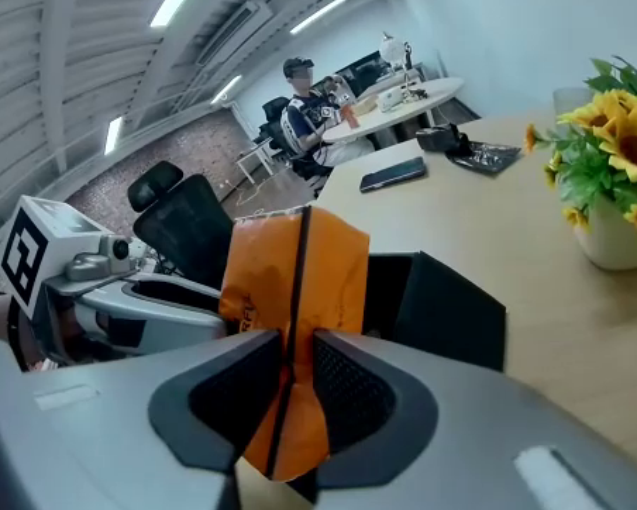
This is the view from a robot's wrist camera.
From where the picture was taken, pixel <188, 89> is about 3.2 m away.
Pixel <210, 203> is at a depth of 1.1 m.
Of pixel <368, 178> and pixel <252, 305>, the camera is closer to pixel <252, 305>.
From the camera's viewpoint, the closer of pixel <440, 61> and pixel <117, 199> is pixel <440, 61>.
Pixel <188, 89> and pixel <362, 58> sit about 3.8 m from each other.
